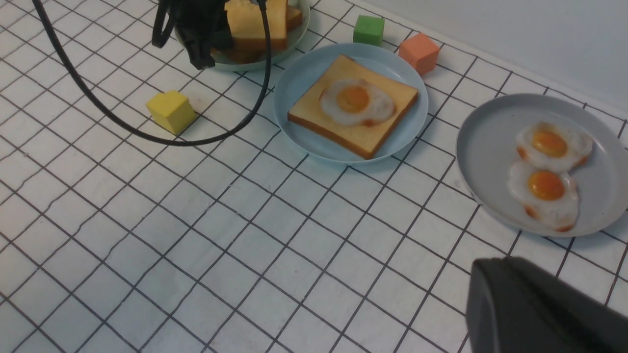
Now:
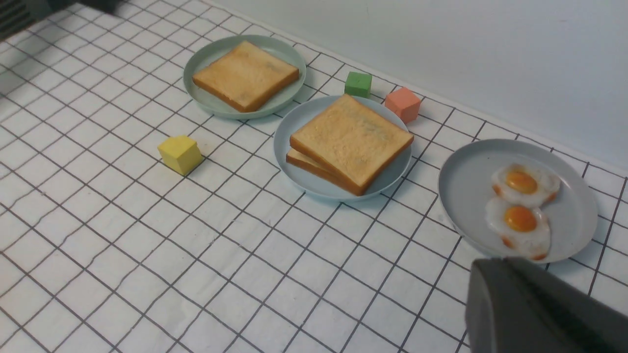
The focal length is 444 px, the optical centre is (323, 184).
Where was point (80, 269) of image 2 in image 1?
[67, 238]
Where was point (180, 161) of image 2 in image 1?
[170, 119]
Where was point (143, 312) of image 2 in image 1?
[133, 284]
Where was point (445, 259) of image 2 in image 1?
[461, 229]
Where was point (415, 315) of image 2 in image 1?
[425, 291]
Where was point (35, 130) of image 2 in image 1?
[15, 84]
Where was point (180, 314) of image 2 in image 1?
[173, 286]
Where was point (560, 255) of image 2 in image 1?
[588, 227]
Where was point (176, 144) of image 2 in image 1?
[166, 101]
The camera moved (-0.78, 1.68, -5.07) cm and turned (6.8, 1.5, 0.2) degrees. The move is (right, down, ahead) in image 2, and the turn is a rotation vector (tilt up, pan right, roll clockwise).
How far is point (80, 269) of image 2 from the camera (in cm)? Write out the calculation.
Same point in image 1: (67, 238)
Lens distortion: small
Corrected for the turn = (67, 238) rotated by (-6.8, -1.5, -0.2) degrees = (46, 295)
Disparity in x = 46 - 80 = -34 px
Pixels from centre = 46 - 323 = -277 px
Depth = (focal length × move right - pixels from centre × move ahead) / disparity = (444 × (-0.78) - (-277) × (-5.07)) / (-34) = (-346.32 - 1404.39) / (-34) = -1750.71 / (-34) = 51.5 cm
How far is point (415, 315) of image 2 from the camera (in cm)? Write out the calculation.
Same point in image 1: (425, 291)
Lens distortion: small
Corrected for the turn = (425, 291) rotated by (-6.8, -1.5, -0.2) degrees = (417, 348)
Disparity in y = 348 - 315 = 33 px
Pixels from centre = 348 - 184 = 164 px
Depth = (focal length × move down - pixels from centre × move ahead) / disparity = (444 × 1.68 - 164 × (-5.07)) / 33 = (745.92 - (-831.48)) / 33 = 1577.4 / 33 = 47.8 cm
